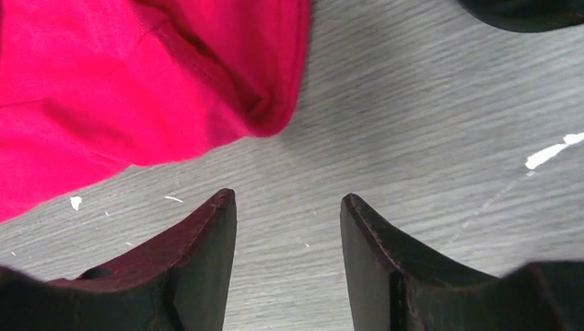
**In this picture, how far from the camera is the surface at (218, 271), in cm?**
It's about 11.4 cm away.

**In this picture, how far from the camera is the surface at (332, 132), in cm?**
It's about 16.1 cm away.

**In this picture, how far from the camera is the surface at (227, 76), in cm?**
It's about 15.8 cm away.

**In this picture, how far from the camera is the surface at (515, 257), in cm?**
It's about 16.3 cm away.

